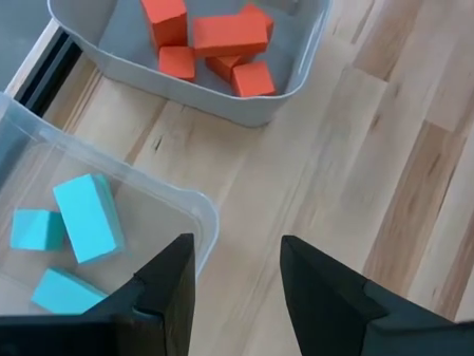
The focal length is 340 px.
In the image seen by the wrist camera, must the arm shift upward or downward to aim at the orange cube at column 252, row 80? up
In the image seen by the wrist camera, must the arm shift upward or downward to aim at the orange bar at column 231, row 35? up
fingertips to the orange cube at column 252, row 80, forward component along the approach axis only, in cm? 20.5 centimetres
Relative to where the hand is now, is the orange cube at column 252, row 80 left or right? right
